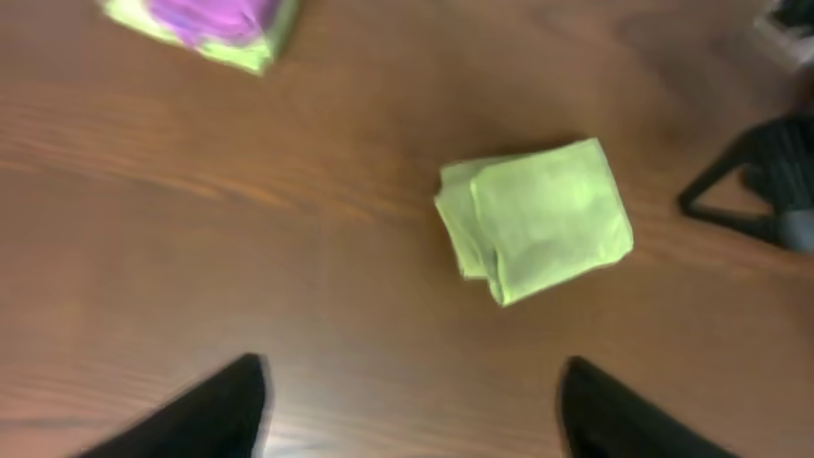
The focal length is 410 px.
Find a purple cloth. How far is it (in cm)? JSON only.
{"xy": [230, 20], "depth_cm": 32.1}
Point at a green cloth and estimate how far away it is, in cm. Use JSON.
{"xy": [529, 205], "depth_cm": 35.0}
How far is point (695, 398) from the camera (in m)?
0.362
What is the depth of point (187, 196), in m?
0.350
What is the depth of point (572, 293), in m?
0.371
